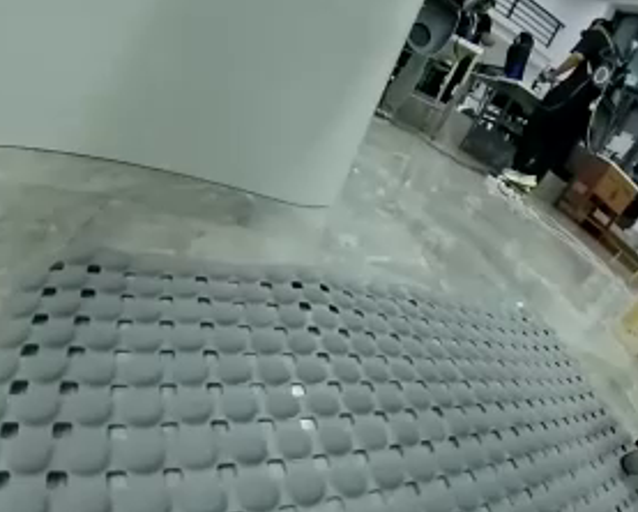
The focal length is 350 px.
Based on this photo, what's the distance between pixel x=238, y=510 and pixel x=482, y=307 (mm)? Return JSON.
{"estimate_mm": 415}

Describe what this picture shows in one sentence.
A tilted view shows a grey, bumpy sheet with rows of small holes below a large pale panel, with a person in dark clothes standing among tables and equipment in the background.

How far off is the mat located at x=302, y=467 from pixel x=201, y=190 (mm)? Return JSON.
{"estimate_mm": 362}

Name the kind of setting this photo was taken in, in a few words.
An indoor workspace or workshop

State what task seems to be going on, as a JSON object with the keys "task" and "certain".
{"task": "unclear; no object is plainly being handled in the foreground", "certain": false}

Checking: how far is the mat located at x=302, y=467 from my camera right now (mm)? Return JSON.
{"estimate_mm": 168}

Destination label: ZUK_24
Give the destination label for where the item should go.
ZUK_24

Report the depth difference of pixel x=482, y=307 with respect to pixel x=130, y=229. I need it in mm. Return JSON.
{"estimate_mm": 138}

